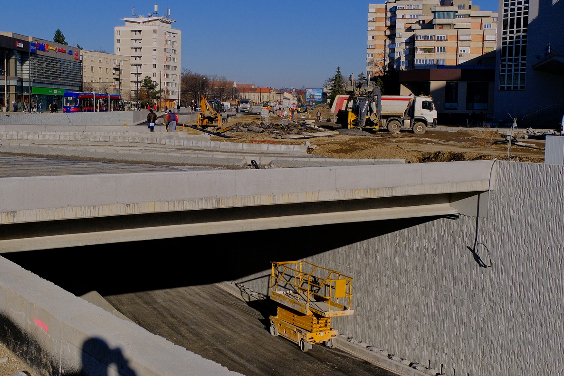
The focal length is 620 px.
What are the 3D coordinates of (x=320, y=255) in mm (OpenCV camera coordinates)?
(1299, 2326, 22006)

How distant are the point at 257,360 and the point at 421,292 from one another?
17.2ft

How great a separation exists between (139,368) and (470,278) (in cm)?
1521

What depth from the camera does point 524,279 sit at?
16.6 metres

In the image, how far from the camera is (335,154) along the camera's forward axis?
2713 centimetres

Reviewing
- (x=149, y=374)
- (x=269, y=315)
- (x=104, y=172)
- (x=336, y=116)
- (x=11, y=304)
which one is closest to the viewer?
(x=149, y=374)

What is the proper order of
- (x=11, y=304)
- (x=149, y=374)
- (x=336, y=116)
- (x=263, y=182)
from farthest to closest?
(x=336, y=116), (x=263, y=182), (x=11, y=304), (x=149, y=374)

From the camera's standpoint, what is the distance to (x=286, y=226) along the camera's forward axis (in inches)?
635

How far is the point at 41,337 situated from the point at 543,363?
552 inches

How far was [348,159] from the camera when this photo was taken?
72.9ft

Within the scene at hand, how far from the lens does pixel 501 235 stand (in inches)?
681

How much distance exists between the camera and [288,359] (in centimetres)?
1773

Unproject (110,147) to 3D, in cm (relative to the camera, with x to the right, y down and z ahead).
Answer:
(-717, -171, 2557)

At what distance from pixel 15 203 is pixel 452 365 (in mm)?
12519

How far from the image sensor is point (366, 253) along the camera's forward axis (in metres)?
20.5

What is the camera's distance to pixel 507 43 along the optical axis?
63.9 m

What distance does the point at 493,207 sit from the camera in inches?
692

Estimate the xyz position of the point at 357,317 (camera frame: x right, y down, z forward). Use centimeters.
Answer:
(240, 421, 2080)

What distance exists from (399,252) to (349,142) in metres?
12.5

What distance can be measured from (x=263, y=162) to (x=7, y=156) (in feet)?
34.6

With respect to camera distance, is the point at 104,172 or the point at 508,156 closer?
the point at 104,172

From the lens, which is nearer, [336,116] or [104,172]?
[104,172]
